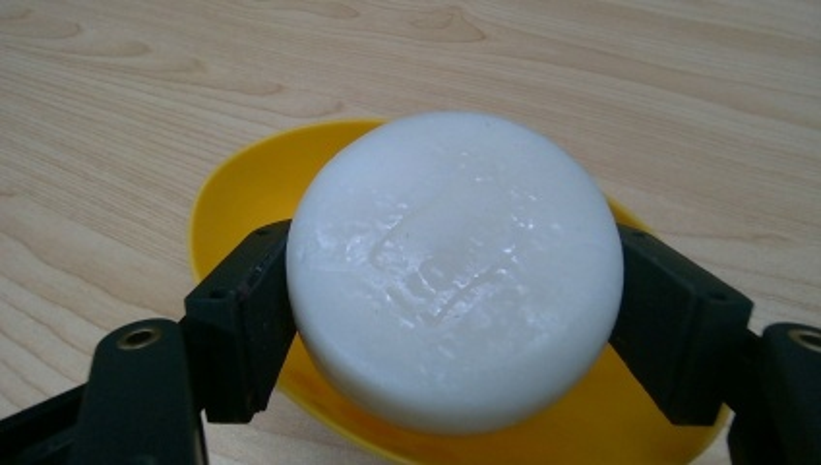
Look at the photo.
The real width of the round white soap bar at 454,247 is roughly 6 centimeters.
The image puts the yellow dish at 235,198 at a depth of 12 centimeters.
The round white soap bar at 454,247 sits 8 centimeters from the camera.
